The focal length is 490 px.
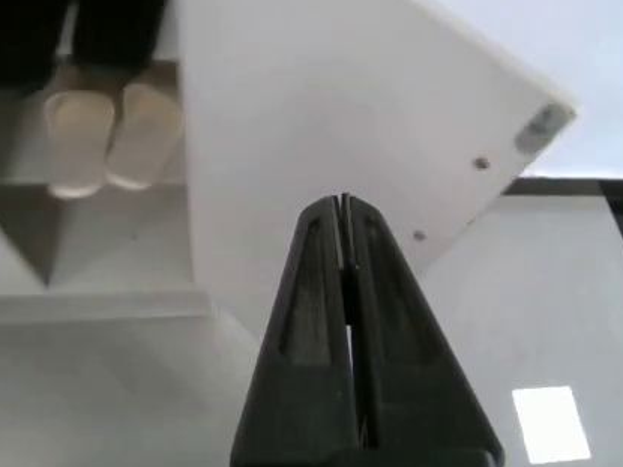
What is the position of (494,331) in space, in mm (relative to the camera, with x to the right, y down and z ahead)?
(424, 227, 1138)

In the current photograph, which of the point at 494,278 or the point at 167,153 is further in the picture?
the point at 494,278

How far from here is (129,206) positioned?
940 mm

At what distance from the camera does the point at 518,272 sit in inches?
47.41

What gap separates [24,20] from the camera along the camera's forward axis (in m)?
0.47

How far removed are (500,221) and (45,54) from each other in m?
1.09

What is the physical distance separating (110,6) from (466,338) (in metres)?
0.96

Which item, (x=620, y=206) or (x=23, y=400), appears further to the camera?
(x=620, y=206)

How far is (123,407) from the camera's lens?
36.02 inches

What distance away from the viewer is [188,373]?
0.95m

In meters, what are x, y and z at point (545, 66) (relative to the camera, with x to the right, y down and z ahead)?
(0.441, -0.314, 0.929)

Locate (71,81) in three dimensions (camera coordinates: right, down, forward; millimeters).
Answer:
(-351, -222, 712)

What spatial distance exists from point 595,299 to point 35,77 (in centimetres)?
124.6

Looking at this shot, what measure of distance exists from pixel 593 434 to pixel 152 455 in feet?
3.05

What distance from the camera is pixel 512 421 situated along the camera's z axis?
41.75 inches

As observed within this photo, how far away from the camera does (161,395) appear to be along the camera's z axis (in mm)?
932

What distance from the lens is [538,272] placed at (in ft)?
3.97

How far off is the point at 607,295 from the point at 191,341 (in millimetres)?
997

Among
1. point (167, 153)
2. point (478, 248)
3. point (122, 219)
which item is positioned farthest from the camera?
point (478, 248)

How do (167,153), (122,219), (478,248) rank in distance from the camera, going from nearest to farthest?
(167,153)
(122,219)
(478,248)

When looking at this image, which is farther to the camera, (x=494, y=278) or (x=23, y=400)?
(x=494, y=278)

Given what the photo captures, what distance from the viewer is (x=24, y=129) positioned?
71.3 cm

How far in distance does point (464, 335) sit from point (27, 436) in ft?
2.99
